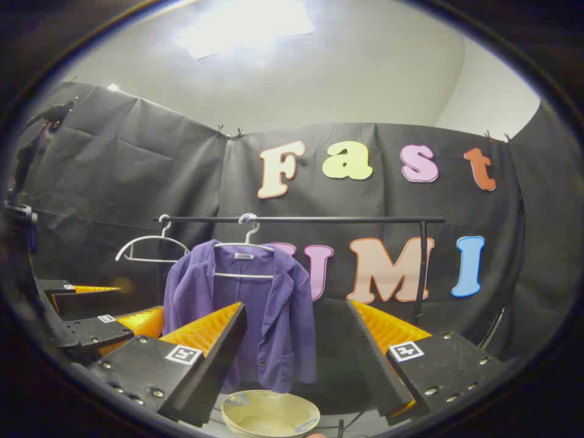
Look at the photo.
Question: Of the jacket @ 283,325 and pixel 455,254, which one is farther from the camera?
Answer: Pixel 455,254.

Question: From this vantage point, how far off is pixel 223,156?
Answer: ~114.5 cm.

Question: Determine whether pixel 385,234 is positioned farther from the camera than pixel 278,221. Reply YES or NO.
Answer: YES.

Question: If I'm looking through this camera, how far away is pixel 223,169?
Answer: ~110.9 cm.

